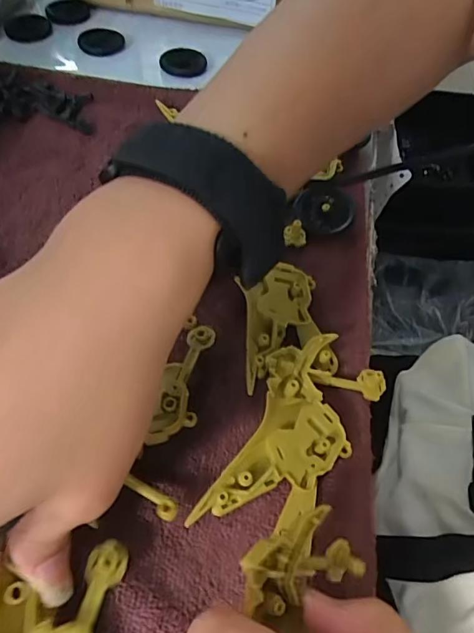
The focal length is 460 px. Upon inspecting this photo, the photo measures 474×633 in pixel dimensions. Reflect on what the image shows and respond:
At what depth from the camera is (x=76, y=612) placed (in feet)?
0.534

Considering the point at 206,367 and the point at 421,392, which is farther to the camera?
the point at 421,392

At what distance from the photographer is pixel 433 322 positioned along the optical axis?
0.993 m

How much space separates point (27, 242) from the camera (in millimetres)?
275

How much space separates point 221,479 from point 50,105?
295mm

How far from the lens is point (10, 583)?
0.159 metres

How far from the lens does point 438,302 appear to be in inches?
39.71

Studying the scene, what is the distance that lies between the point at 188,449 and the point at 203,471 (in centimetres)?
1.2

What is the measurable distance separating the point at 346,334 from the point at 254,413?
0.220 ft

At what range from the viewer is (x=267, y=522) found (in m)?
0.195

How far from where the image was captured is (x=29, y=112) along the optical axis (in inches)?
13.20

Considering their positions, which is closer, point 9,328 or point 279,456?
point 9,328

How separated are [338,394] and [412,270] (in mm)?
956

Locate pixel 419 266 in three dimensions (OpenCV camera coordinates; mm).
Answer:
(430, -118, 1090)

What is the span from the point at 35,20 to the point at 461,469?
51.0cm

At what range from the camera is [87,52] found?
0.400m

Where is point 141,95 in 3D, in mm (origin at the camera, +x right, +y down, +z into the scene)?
(-73, -169, 352)

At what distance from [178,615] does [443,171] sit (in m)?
1.192

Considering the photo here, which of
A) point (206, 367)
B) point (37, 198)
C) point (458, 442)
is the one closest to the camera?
point (206, 367)

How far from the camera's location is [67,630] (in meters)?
0.159

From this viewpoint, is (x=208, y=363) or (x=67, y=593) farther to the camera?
(x=208, y=363)

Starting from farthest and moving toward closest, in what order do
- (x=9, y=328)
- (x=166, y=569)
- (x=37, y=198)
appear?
(x=37, y=198)
(x=166, y=569)
(x=9, y=328)

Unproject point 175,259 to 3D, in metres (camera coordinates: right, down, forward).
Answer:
(-0.018, -0.016, 0.133)
